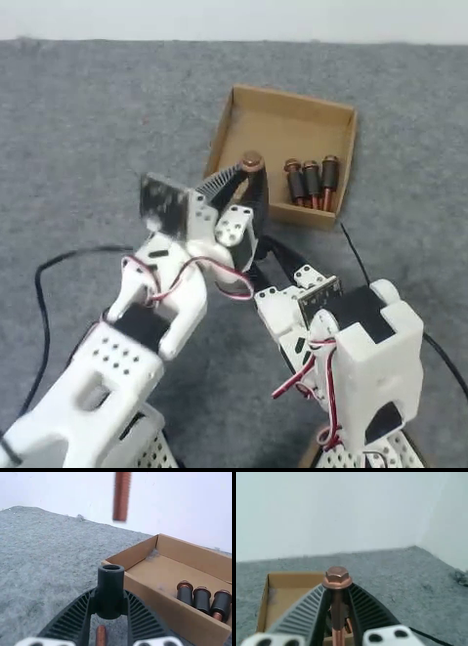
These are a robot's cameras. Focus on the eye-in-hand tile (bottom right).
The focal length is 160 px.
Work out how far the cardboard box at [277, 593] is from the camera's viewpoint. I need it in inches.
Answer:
13.0 inches.
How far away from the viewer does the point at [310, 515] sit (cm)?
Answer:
43.4 centimeters.
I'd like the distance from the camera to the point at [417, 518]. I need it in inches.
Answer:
24.9 inches.
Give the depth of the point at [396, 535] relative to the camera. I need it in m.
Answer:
0.635 meters.
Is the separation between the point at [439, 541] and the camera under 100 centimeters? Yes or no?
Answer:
Yes.
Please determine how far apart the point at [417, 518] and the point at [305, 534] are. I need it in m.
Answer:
0.431 meters.
